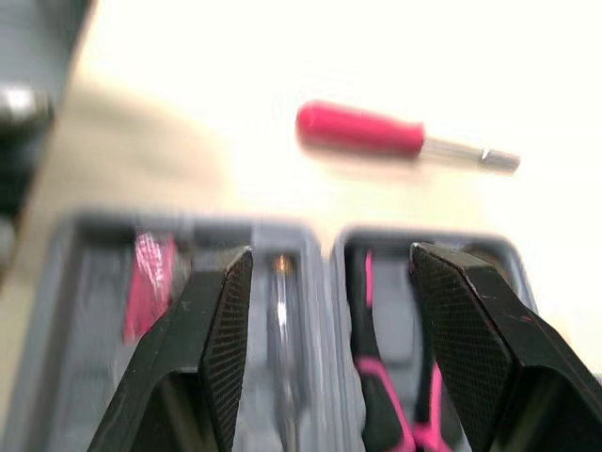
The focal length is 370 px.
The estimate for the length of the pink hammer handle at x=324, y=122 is nine centimetres.
